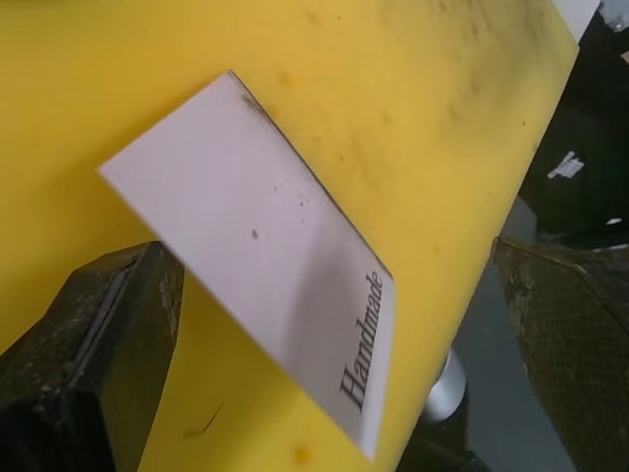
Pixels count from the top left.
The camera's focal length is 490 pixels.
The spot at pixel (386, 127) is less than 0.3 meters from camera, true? yes
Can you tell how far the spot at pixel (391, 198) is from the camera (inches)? 7.1 inches
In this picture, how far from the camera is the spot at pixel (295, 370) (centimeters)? 9.8 centimeters
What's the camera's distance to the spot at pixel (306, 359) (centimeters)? 10.2 centimeters
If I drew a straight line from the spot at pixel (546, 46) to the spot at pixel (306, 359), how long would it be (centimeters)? 31.5 centimeters
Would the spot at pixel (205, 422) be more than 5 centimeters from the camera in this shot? yes
